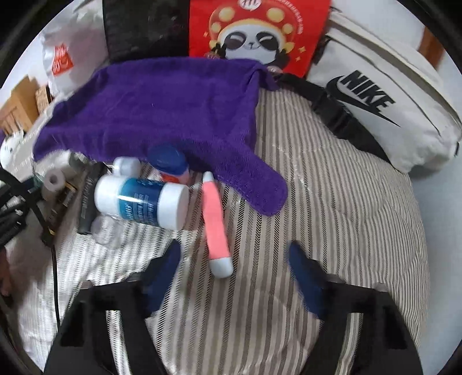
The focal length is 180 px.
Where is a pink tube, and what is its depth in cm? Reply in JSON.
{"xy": [213, 219], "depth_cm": 13.4}
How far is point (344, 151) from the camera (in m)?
0.21
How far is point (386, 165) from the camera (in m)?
0.22
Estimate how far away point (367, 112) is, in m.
0.20
